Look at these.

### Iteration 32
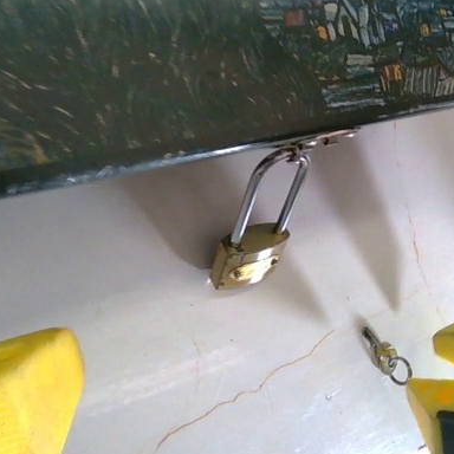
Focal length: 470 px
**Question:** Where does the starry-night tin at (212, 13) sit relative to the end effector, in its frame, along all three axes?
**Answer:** 21 mm left, 59 mm up and 46 mm forward in the hand's frame.

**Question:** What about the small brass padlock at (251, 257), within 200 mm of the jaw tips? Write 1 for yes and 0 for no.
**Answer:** 1

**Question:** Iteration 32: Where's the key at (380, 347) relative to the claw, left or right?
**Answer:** Right, I think.


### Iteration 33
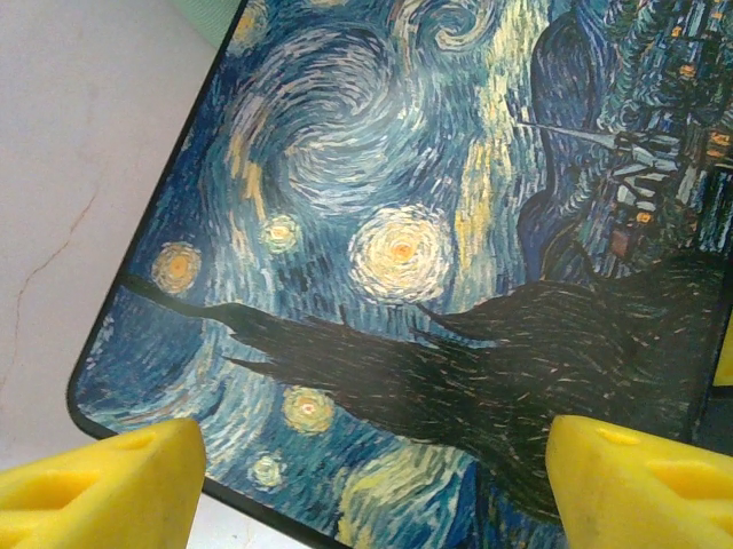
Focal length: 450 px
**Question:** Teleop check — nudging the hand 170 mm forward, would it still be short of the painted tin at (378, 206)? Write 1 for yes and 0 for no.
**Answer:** 0


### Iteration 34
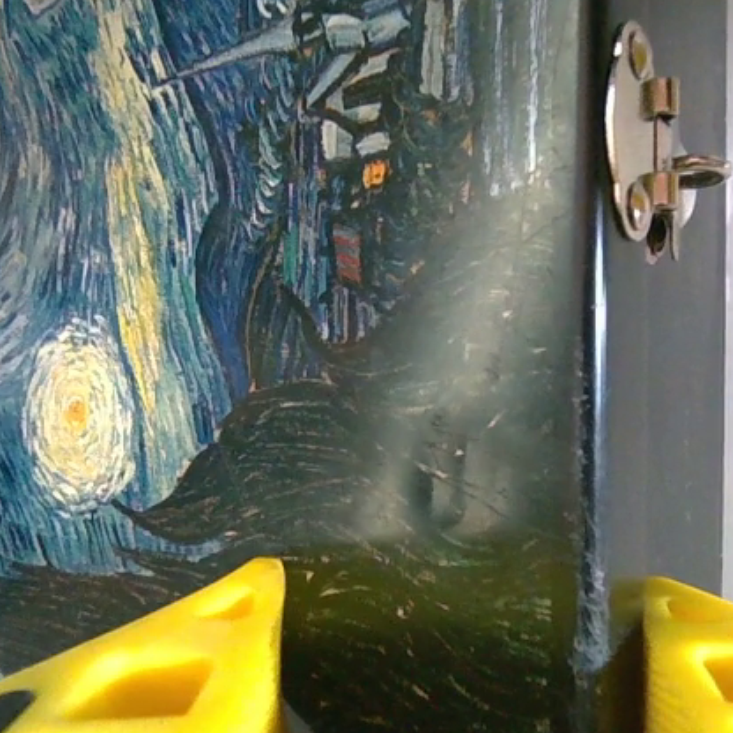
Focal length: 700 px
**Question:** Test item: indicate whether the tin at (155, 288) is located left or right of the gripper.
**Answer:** Confirmed: left.

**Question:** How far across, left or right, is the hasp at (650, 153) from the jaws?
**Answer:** Approximately 22 mm right.

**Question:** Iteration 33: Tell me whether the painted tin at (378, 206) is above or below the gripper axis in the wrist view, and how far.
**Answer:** 30 mm up relative to the gripper axis.

